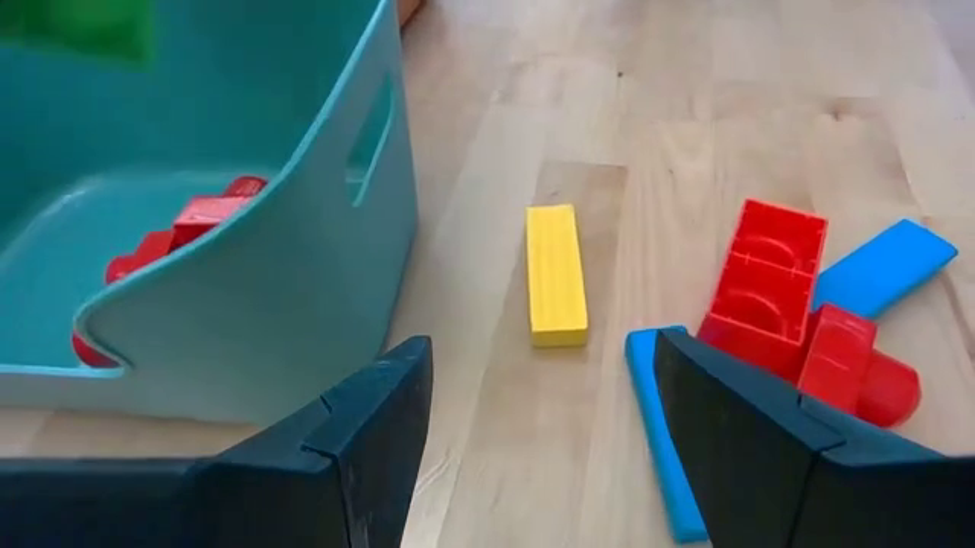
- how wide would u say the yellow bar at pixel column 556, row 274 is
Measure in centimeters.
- 2.5 centimeters.
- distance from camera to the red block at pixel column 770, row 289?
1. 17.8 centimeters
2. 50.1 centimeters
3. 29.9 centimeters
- 1.
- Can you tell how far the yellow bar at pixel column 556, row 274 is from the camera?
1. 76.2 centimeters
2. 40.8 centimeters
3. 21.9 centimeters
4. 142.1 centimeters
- 3.
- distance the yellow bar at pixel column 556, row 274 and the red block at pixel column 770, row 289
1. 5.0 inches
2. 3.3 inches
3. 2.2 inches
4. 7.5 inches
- 2.
